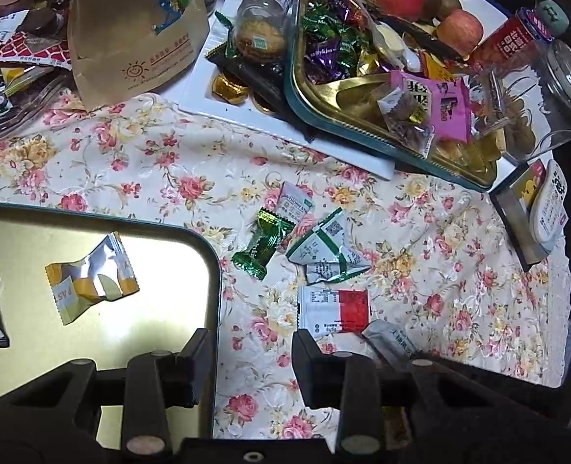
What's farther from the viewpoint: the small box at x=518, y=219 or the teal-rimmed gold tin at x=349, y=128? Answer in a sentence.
Ranking the small box at x=518, y=219 and the teal-rimmed gold tin at x=349, y=128 by depth, the farther comes out as the small box.

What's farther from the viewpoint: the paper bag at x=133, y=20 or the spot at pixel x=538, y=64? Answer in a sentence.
Ranking the paper bag at x=133, y=20 and the spot at pixel x=538, y=64 by depth, the farther comes out as the spot at pixel x=538, y=64.

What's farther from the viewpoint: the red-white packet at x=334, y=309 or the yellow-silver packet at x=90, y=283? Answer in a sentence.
Ranking the red-white packet at x=334, y=309 and the yellow-silver packet at x=90, y=283 by depth, the farther comes out as the red-white packet.

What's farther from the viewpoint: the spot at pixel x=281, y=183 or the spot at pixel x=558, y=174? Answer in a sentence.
Ranking the spot at pixel x=281, y=183 and the spot at pixel x=558, y=174 by depth, the farther comes out as the spot at pixel x=558, y=174.

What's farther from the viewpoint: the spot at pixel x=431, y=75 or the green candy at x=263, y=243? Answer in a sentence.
Ranking the spot at pixel x=431, y=75 and the green candy at x=263, y=243 by depth, the farther comes out as the spot at pixel x=431, y=75.

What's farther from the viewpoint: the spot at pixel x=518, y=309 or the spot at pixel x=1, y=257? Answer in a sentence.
Ranking the spot at pixel x=518, y=309 and the spot at pixel x=1, y=257 by depth, the farther comes out as the spot at pixel x=518, y=309.

